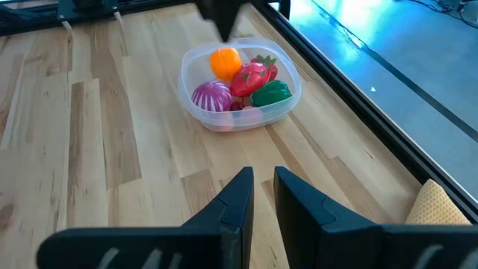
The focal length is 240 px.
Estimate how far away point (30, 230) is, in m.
0.265
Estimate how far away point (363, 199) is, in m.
0.288
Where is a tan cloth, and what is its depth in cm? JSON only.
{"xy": [435, 210], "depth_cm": 25.3}
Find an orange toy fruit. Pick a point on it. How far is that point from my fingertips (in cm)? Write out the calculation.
Where the fingertips would meet: pixel (268, 178), depth ≈ 10.9 cm
Orange toy fruit: pixel (225, 59), depth ≈ 37.5 cm
Forward = object depth - fingertip depth = 37.5 - 10.9 = 26.6 cm
Right of the fingertips ≈ -4.1 cm
Down from the fingertips ≈ -13.8 cm
Total distance = √(forward² + right² + down²) = √(26.6² + (-4.1)² + (-13.8)²) = 30.2 cm
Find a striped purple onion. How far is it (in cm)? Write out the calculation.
Position in the image: (211, 97)
Opposite edges: (192, 96), (231, 96)
Size in the image = 231 - 192 = 39 px
Physical size ≈ 5.6 cm
Distance = focal length · physical size / size in the image = 240 · 5.6 / 39 = 34.5 cm
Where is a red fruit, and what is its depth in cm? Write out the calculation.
Position in the image: (251, 77)
Opposite edges: (232, 93), (264, 65)
Size in the image = √((264 - 232)² + (93 - 65)²) = 43 px
Physical size ≈ 6.2 cm
Distance = focal length · physical size / size in the image = 240 · 6.2 / 43 = 34.6 cm
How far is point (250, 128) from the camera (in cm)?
35.2
